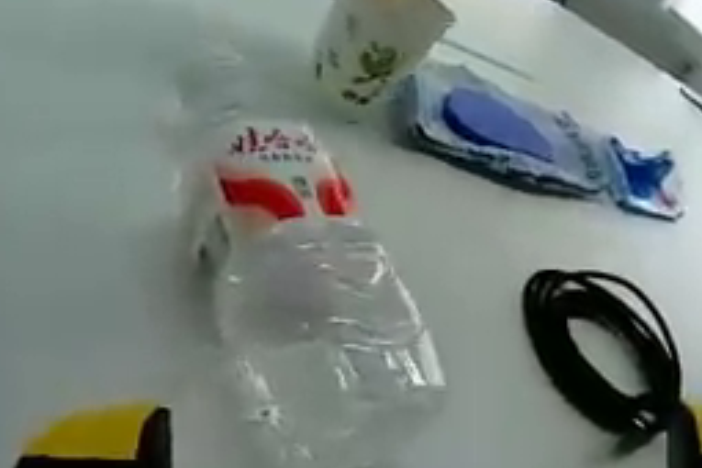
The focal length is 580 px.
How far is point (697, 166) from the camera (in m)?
0.87
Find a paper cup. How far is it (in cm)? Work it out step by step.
Pixel: (381, 37)
Edge pixels: (332, 6), (410, 71)
Span in the image = √((410 − 332)² + (71 − 6)²) = 102 px
Real span ≈ 5.8 cm
Distance = focal length × real span / span in the image = 580 × 5.8 / 102 = 33.0 cm
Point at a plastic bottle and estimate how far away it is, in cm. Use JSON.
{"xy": [331, 356], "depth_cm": 15.9}
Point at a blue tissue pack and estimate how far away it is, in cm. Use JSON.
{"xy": [452, 114], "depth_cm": 41.2}
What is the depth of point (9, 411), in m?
0.12
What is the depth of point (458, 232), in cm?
31.7
